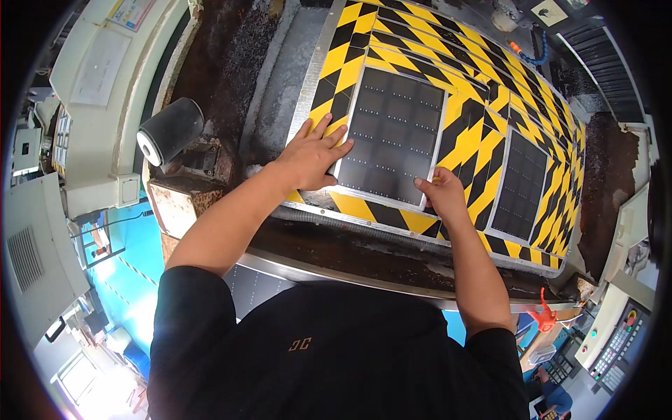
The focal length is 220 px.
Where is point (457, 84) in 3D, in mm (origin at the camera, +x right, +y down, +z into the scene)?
(278, -290, 373)

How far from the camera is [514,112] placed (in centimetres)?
37.4

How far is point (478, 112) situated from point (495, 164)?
0.13m

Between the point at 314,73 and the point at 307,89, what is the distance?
0.129 feet

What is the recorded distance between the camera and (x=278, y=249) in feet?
1.49

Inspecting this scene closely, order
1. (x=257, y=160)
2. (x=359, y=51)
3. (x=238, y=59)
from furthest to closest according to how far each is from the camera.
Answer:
(x=257, y=160)
(x=238, y=59)
(x=359, y=51)

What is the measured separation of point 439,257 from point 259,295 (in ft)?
1.78

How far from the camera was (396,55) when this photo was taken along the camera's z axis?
37.3cm

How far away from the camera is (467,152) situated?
402 millimetres

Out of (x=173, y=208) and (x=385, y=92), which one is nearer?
(x=173, y=208)

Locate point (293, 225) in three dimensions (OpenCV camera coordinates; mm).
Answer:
(-119, 40, 608)

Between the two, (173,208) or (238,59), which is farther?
(238,59)

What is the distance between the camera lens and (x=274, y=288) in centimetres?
43.7

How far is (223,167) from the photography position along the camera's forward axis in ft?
1.22

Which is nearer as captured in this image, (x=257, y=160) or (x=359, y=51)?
(x=359, y=51)

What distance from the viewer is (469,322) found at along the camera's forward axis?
289 mm

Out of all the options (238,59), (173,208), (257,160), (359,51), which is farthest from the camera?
(257,160)

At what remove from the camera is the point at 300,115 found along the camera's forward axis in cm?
40.4

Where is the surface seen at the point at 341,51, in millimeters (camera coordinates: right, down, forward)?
(12, -347, 373)

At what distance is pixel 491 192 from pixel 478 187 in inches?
1.89

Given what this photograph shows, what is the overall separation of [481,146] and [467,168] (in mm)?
68

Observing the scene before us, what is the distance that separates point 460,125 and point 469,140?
39 millimetres

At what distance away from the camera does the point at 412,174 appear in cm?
41.2
